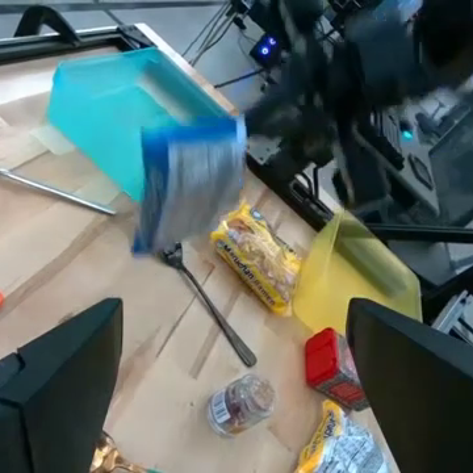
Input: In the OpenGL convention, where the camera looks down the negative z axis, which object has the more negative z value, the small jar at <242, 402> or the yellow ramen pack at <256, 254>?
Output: the yellow ramen pack
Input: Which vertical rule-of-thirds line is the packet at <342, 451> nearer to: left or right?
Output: right
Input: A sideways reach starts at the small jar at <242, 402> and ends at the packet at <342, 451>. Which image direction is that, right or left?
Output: right
